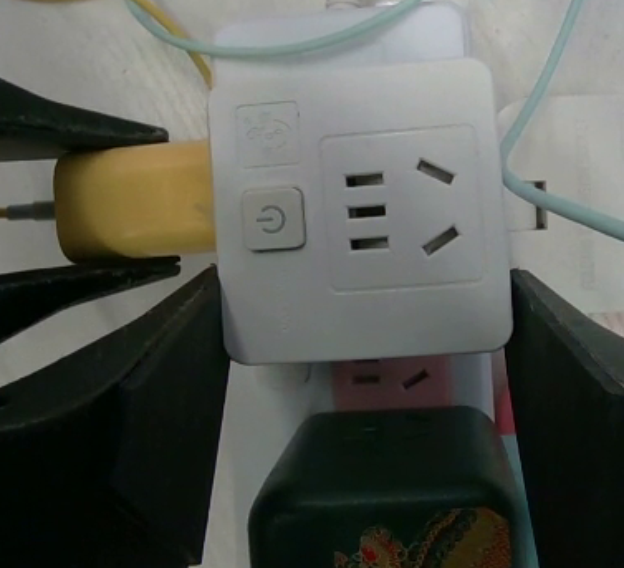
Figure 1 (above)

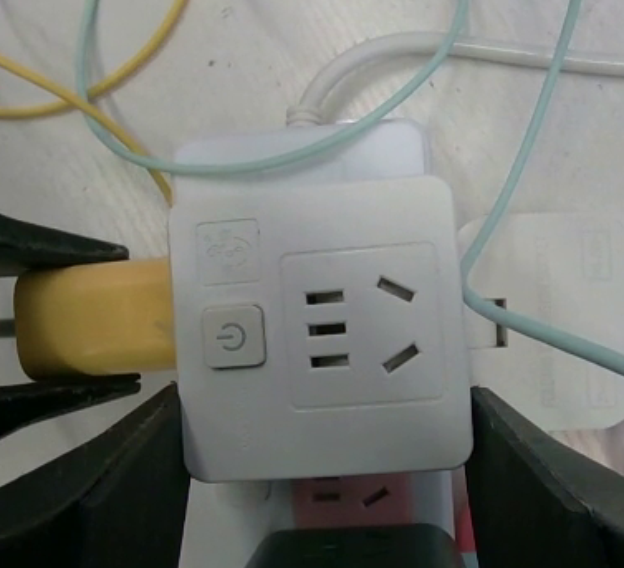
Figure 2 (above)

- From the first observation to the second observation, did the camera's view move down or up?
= up
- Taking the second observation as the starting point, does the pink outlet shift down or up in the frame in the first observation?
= up
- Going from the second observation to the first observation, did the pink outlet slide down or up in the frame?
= up
